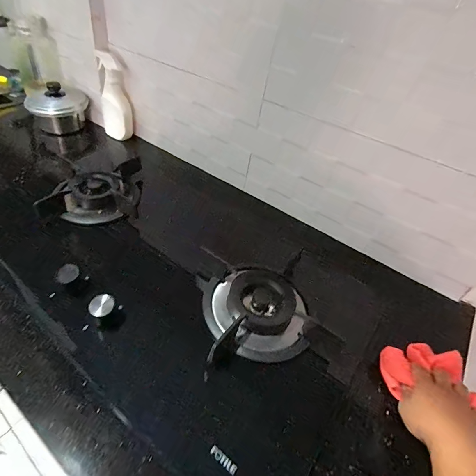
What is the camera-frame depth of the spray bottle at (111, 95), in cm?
90.5
